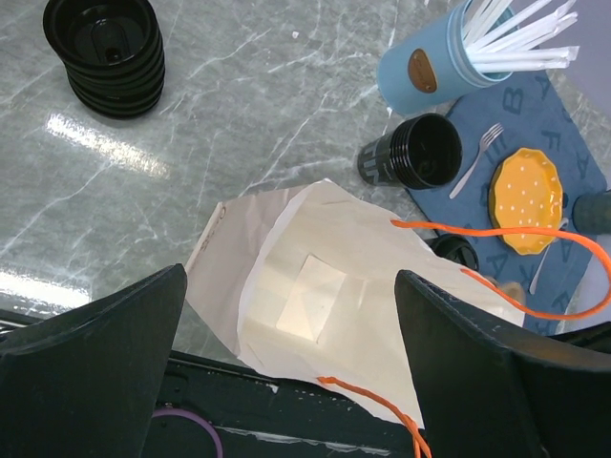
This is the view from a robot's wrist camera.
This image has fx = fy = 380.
Depth-wise, along the approach, the blue straw cup located at (425, 72) lies in front of the fingers by thirty-eight centimetres.
To line the gripper up with the lidless black cup located at (107, 42), it needs to move seventeen centimetres to the left.
In the pointing direction, the distance still to close between the jaws and the lidless black cup located at (107, 42) is twenty-six centimetres.
The side of the gripper that the blue straw cup located at (425, 72) is on is the right.
